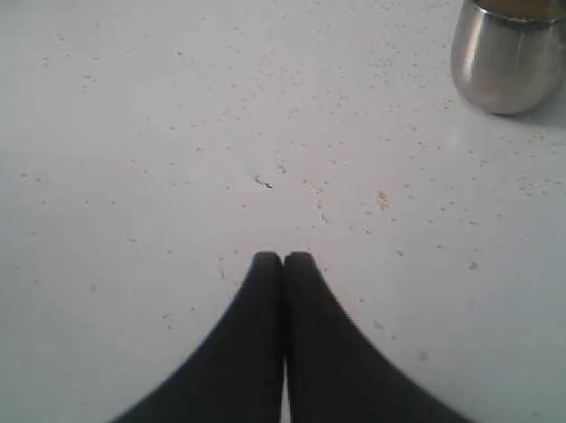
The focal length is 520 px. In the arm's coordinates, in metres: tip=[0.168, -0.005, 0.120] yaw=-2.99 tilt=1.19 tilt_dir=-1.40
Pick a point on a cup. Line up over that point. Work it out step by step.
Cup: at (515, 39)
Going straight down, the gripper lands: below the picture
Offset right in the picture ≈ 0.136 m
Offset up in the picture ≈ 0.208 m
Picture right, in the arm's axes = (cos(yaw), sin(yaw)) = (cos(-2.99), sin(-2.99)) = (-0.989, -0.151)
Picture up, in the arm's axes = (-sin(yaw), cos(yaw)) = (0.151, -0.989)
Move = offset right · picture right + offset up · picture up = 0.136 · (-0.989, -0.151) + 0.208 · (0.151, -0.989) = (-0.103, -0.226) m
New position = tip + move = (0.168, -0.005) + (-0.103, -0.226) = (0.065, -0.231) m
Length of the move = √((-0.103)² + (-0.226)²) = 0.248 m
Already lined up (within 0.02 m)? 0.248 ≥ 0.02, so no
